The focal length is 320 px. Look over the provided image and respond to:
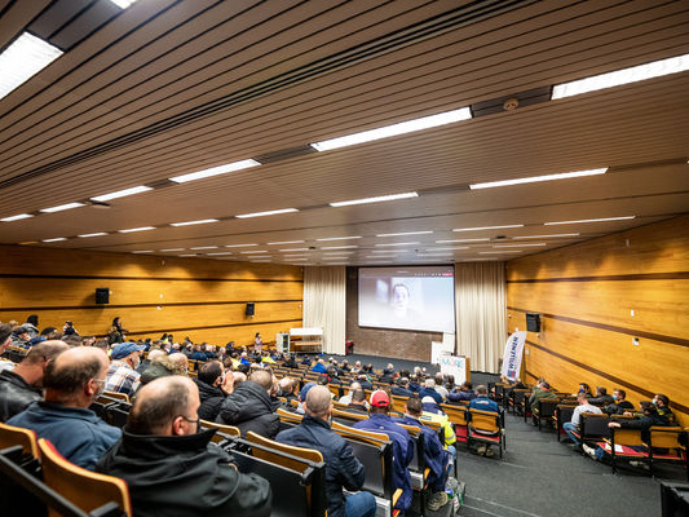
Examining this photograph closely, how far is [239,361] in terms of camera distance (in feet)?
31.4

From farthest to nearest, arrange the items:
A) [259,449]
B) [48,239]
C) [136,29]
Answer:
[48,239], [259,449], [136,29]

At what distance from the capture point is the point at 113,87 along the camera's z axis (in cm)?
222

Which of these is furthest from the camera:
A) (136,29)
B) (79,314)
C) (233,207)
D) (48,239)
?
(79,314)

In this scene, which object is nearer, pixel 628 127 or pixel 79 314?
pixel 628 127

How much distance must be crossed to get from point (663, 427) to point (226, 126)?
749 cm

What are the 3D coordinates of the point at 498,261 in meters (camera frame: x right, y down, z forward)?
(7.03, 0.15, 14.76)

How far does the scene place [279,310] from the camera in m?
18.2

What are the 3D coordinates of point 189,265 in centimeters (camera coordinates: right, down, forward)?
(-687, 31, 1429)

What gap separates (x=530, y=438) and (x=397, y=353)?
33.3 ft

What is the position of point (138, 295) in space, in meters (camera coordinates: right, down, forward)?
(-8.10, 1.45, 12.70)

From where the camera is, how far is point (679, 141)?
290 cm

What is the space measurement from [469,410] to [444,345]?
9.12 m

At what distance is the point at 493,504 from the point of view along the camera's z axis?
412cm

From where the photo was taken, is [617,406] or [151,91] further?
[617,406]

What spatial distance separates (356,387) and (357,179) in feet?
12.7

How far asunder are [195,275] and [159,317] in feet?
7.53

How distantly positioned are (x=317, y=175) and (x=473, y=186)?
6.77 ft

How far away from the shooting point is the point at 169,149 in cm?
321

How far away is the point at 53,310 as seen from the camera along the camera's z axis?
35.2 ft

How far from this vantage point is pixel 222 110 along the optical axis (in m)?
2.48

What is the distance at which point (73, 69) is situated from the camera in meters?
2.04

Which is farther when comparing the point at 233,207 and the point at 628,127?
the point at 233,207
